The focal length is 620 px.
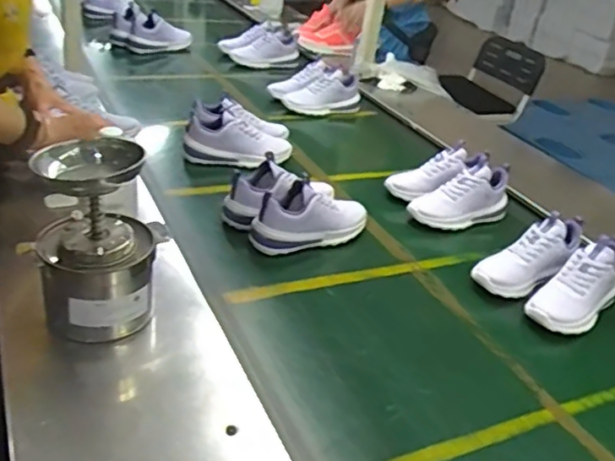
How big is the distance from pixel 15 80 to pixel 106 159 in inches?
14.27

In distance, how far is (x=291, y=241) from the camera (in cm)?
105.1

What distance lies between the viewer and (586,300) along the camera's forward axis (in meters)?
0.960

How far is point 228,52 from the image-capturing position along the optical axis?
1.860 m

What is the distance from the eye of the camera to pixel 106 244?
28.96 inches

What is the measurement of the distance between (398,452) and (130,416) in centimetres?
30.9

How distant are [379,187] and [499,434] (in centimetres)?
63.9

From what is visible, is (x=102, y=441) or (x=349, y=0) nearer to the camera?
(x=102, y=441)

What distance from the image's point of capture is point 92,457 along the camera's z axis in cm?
64.2

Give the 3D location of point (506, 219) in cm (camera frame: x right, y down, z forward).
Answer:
(40.1, -2.3, 125.7)

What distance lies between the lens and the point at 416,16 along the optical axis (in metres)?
2.067

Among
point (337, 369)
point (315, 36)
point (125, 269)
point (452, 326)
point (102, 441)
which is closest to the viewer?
point (102, 441)

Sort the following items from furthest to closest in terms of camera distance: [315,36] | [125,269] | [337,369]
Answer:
[315,36] → [337,369] → [125,269]

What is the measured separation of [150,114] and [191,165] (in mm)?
665

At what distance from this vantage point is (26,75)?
98.4 centimetres

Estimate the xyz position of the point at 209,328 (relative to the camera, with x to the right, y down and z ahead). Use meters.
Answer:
(-0.130, 0.131, 0.832)

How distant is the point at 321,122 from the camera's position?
1.667 metres

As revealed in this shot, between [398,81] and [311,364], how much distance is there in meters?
1.210

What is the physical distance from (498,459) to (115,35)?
152.0 cm

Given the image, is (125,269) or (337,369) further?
(337,369)

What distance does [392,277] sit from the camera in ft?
3.373

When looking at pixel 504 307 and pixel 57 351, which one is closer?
pixel 57 351

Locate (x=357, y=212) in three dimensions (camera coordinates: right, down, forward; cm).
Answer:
(9.0, -3.2, 111.4)
